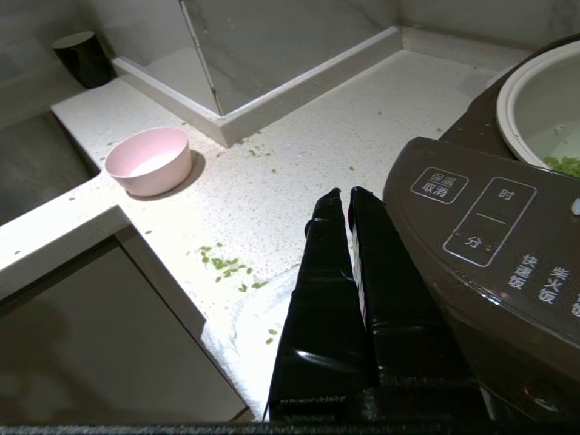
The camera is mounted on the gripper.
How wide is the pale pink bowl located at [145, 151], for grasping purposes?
0.118 m
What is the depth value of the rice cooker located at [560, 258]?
0.141 m
